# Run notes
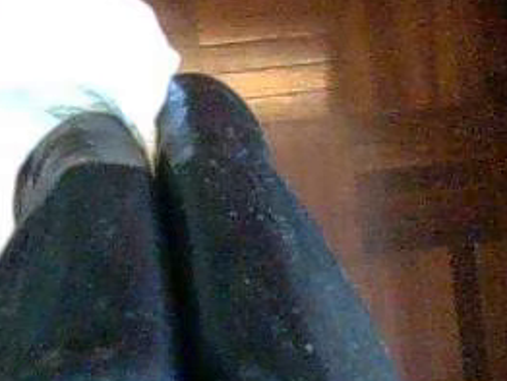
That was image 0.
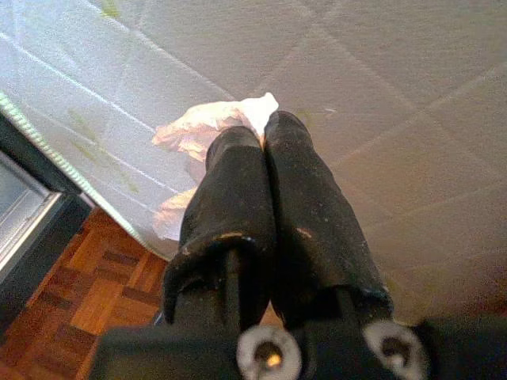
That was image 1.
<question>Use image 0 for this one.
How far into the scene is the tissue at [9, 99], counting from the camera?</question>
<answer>approximately 9.4 centimeters</answer>
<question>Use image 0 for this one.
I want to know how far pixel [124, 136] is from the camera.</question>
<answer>approximately 7.7 centimeters</answer>
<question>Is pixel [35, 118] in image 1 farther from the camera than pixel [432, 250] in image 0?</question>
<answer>nope</answer>
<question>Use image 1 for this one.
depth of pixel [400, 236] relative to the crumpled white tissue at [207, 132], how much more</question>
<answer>approximately 26.7 centimeters</answer>
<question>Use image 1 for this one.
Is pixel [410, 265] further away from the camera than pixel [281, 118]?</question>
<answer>yep</answer>
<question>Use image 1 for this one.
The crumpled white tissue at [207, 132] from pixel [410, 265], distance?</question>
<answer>approximately 40.0 centimeters</answer>
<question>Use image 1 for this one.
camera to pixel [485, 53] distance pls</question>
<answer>approximately 19.4 centimeters</answer>
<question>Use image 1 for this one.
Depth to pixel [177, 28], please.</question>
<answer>approximately 24.8 centimeters</answer>
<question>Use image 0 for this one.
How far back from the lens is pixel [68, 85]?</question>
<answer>approximately 8.8 centimeters</answer>
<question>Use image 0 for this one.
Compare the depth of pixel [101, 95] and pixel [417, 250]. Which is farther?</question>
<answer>pixel [417, 250]</answer>
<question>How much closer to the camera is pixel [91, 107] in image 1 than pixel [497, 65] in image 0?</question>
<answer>36.3 centimeters</answer>
